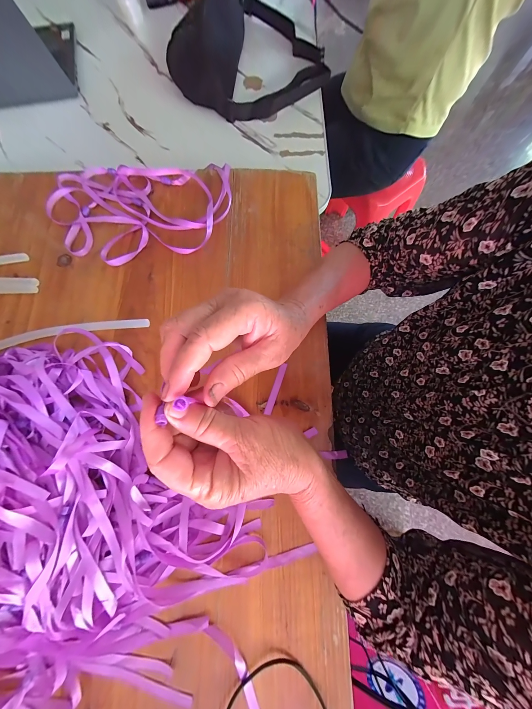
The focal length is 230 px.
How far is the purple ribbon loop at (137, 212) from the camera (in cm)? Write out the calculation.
Opposite edges: (45, 210), (230, 208)
Real size ≈ 29.3 cm
Apparent size = √((230 - 45)² + (210 - 208)²) = 185 px
Depth = focal length · real size / apparent size = 230 · 29.3 / 185 = 36.4 cm
